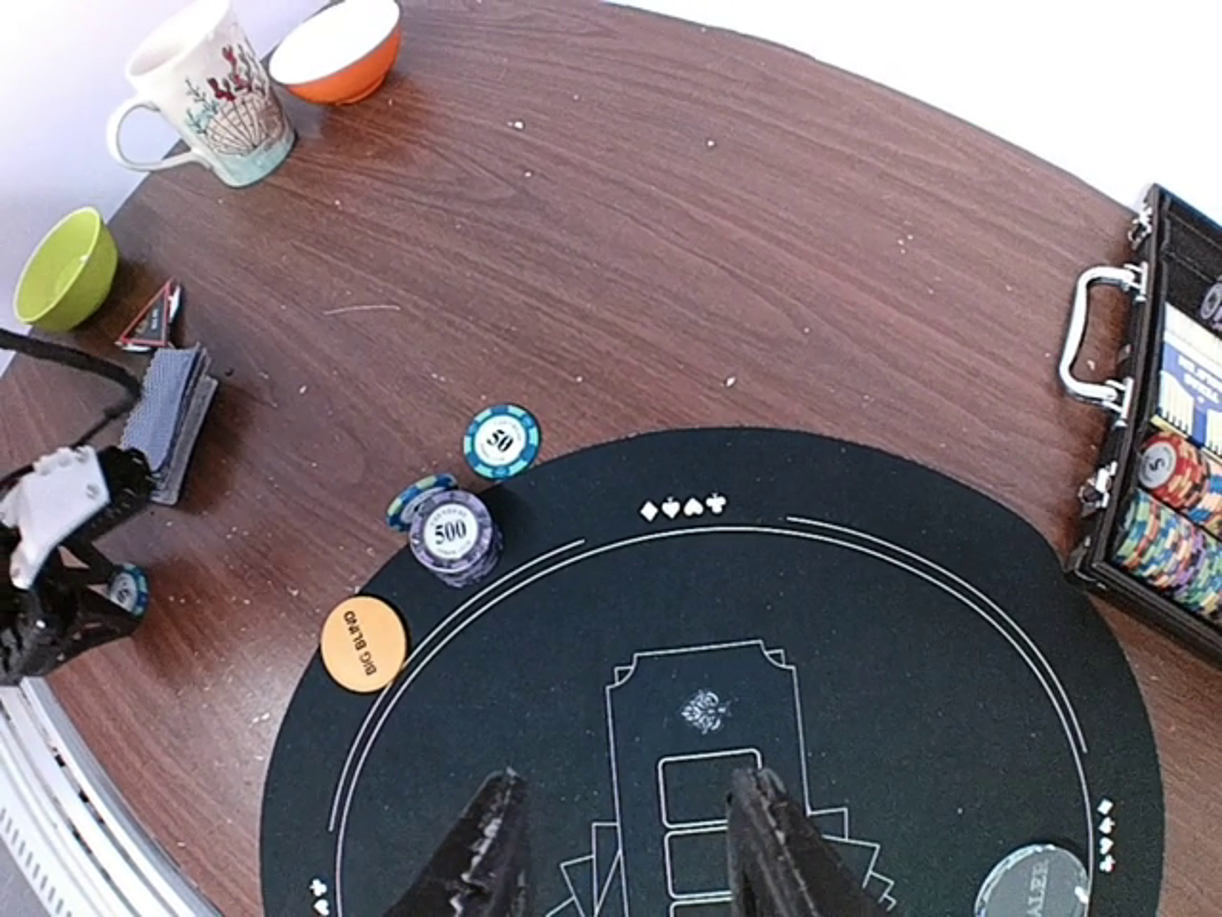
Q1. How wide is the blue-green chip at column 503, row 438 where the fingers would close on it, in meters?
A1. 0.040 m.

Q2. Which is closer to the camera if you compare the blue-green chip at column 503, row 438 and the orange bowl at column 333, row 62?
A2. The blue-green chip.

Q3. Guess how far the cream mug at column 197, row 71 is from the lens. In meters, please.
A3. 0.328 m.

